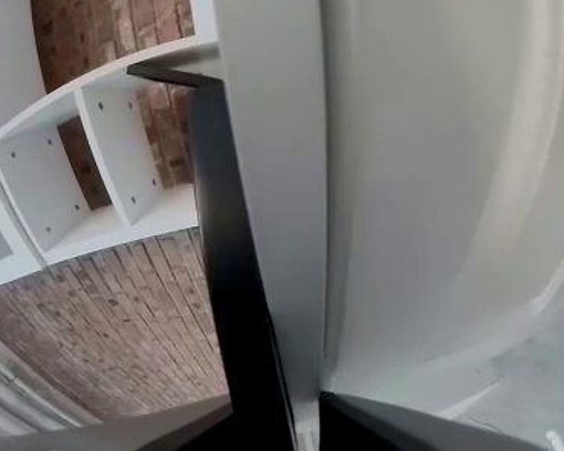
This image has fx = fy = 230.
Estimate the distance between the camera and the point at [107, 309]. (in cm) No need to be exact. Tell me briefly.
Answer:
About 80 cm from the camera.
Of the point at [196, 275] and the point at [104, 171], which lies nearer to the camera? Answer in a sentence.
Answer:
The nearer one is the point at [104, 171].
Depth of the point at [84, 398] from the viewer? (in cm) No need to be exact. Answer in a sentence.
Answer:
I'd say 106 cm.
